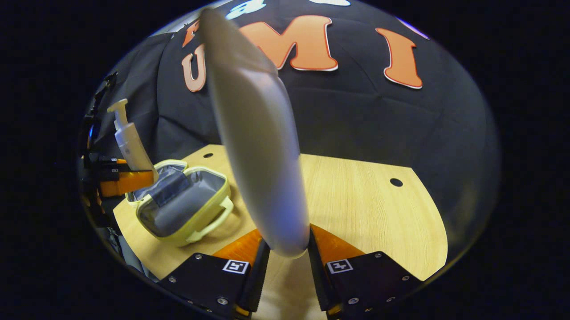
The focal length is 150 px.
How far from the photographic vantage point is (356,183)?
17.03 inches

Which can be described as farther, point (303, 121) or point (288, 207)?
point (303, 121)

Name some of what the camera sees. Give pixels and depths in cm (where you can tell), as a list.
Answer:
- white tube [258,147]: 5.8 cm
- pump bottle [129,142]
- tabletop [369,209]: 32.9 cm
- case [185,209]: 33.0 cm

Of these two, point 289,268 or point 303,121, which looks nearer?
point 289,268

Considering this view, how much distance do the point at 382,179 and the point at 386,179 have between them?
0.061 feet

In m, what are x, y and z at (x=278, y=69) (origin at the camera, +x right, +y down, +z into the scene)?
(-0.029, -0.374, 0.389)

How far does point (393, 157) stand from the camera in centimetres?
47.4

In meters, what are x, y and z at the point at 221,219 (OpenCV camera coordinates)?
(-0.139, 0.132, 0.262)

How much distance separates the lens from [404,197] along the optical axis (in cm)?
33.8

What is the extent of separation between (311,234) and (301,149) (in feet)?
1.696

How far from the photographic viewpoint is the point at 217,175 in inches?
15.74

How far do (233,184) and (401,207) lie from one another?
1.802 feet

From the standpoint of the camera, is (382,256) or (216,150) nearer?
(382,256)

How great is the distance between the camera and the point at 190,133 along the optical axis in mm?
741

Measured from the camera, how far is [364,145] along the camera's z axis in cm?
49.3

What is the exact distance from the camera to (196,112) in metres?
0.621

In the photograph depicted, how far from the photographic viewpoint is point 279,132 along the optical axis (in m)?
0.061

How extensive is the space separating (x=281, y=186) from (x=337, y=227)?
299mm
